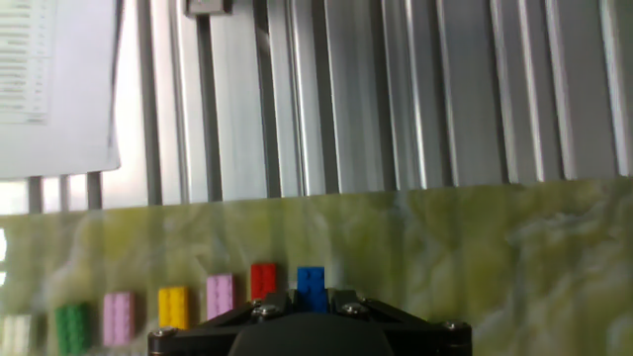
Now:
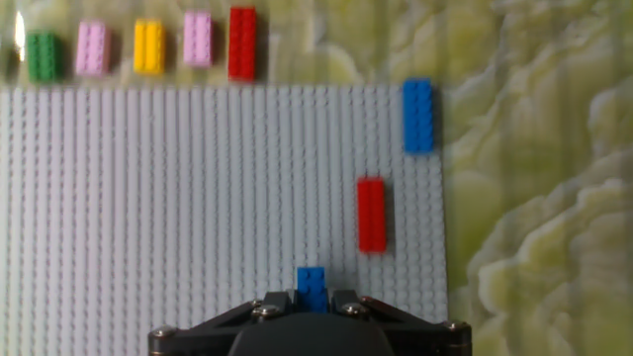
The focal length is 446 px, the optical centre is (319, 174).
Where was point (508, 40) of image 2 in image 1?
[525, 272]
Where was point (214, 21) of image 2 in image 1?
[235, 276]
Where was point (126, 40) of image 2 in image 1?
[150, 301]
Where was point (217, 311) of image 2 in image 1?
out of view
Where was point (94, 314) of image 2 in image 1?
out of view
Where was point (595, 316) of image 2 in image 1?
out of view
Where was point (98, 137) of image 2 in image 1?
out of view
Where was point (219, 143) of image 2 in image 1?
out of view
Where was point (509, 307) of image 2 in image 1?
out of view
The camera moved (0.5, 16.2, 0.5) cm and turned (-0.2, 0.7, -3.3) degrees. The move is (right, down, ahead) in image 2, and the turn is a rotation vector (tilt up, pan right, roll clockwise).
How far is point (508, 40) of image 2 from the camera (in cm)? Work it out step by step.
Same point in image 1: (525, 272)
Lens distortion: small
Corrected for the turn = (525, 272) rotated by (0.2, -0.7, 3.3) degrees = (512, 281)
Shift in y = 281 - 40 = 241 px
Pixels from centre = 281 - 174 = 107 px
Depth = (focal length * move down - pixels from centre * move ahead) / shift = (446 * 16.2 - 107 * 0.5) / 241 = (7225.2 - 53.5) / 241 = 7171.7 / 241 = 29.8 cm
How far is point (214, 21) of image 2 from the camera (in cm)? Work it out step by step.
Same point in image 1: (235, 276)
Lens distortion: small
Corrected for the turn = (235, 276) rotated by (0.2, -0.7, 3.3) degrees = (224, 269)
Shift in y = 269 - 21 = 248 px
Pixels from centre = 269 - 174 = 95 px
Depth = (focal length * move down - pixels from centre * move ahead) / shift = (446 * 16.2 - 95 * 0.5) / 248 = (7225.2 - 47.5) / 248 = 7177.7 / 248 = 28.9 cm
